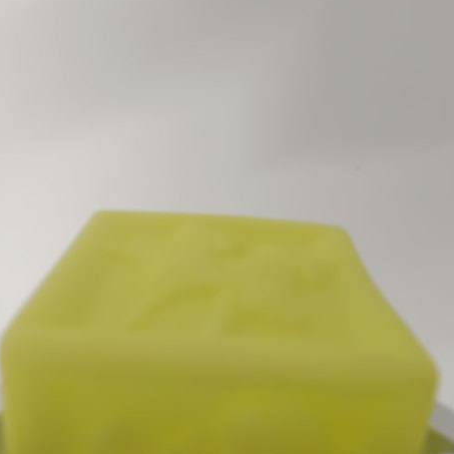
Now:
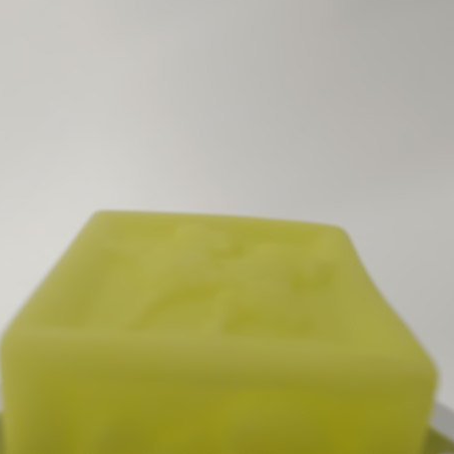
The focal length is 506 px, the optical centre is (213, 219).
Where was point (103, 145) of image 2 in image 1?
[27, 198]
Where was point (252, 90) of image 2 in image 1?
[274, 107]
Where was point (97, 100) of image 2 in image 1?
[13, 124]
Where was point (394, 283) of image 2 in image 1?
out of view
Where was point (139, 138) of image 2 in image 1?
[86, 186]
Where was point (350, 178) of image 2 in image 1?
[433, 249]
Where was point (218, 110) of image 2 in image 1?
[218, 140]
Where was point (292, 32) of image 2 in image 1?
[344, 7]
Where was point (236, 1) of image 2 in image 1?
out of view
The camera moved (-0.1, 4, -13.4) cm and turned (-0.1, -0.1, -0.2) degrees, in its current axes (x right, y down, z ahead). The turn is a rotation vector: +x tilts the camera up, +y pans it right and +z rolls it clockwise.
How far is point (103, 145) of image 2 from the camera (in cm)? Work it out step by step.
In image 1: (27, 198)
Lens distortion: small
Without the rotation = (27, 198) rotated by (0.1, 0.1, 0.2) degrees = (28, 196)
Shift in x = 28 - 103 = -75 px
Pixels from centre = 28 - 213 = -185 px
Depth = (focal length * move right - pixels from centre * move ahead) / shift = (506 * (-0.1) - (-185) * (-13.4)) / (-75) = (-50.6 - 2479) / (-75) = -2529.6 / (-75) = 33.7 cm
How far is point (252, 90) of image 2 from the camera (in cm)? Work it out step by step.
In image 1: (274, 107)
Lens distortion: small
Without the rotation = (274, 107) rotated by (0.1, 0.1, 0.2) degrees = (275, 106)
Shift in x = 275 - 252 = 23 px
Pixels from centre = 275 - 213 = 62 px
Depth = (focal length * move right - pixels from centre * move ahead) / shift = (506 * (-0.1) - 62 * (-13.4)) / 23 = (-50.6 - (-830.8)) / 23 = 780.2 / 23 = 33.9 cm
